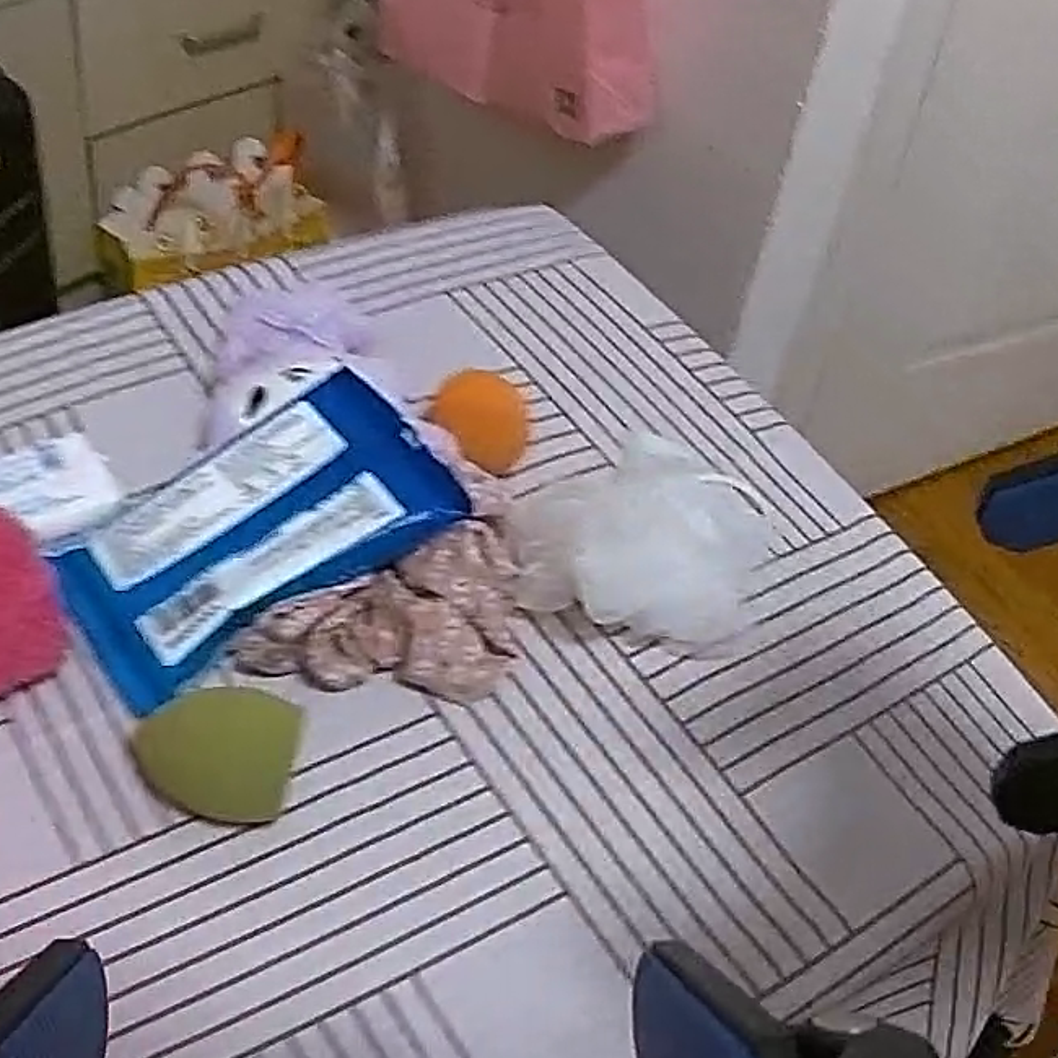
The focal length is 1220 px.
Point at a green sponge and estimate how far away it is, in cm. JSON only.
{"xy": [215, 754], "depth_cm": 34.1}
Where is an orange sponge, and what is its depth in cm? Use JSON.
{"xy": [484, 419], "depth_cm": 43.1}
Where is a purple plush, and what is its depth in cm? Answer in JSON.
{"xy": [285, 344], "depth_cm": 43.8}
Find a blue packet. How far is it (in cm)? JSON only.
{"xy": [254, 546], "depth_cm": 38.3}
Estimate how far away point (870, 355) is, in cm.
111.5
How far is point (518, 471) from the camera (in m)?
0.457
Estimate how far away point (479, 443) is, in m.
0.433
